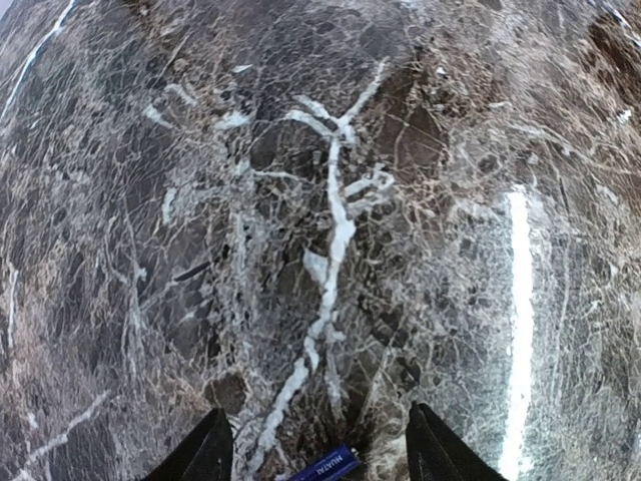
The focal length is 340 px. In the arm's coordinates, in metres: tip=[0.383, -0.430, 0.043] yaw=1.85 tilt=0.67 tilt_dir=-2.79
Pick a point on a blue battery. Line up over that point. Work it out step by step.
Blue battery: pixel (342, 461)
Going straight down, the gripper lands at: (324, 406)
Gap right in the picture ≈ 0.007 m
Gap up in the picture ≈ -0.019 m
Picture right, in the arm's axes = (cos(yaw), sin(yaw)) = (cos(1.85), sin(1.85)) = (-0.276, 0.961)
Picture up, in the arm's axes = (-sin(yaw), cos(yaw)) = (-0.961, -0.276)
Move = gap right × picture right + gap up × picture up = 0.007 × (-0.276, 0.961) + (-0.019) × (-0.961, -0.276) = (0.016, 0.012) m
New position = tip + move = (0.383, -0.430) + (0.016, 0.012) = (0.399, -0.418) m
Distance to move = √(0.016² + 0.012²) = 0.02000 m
Lined up before the move (within 0.02 m)? 0.02000 ≥ 0.02, so no
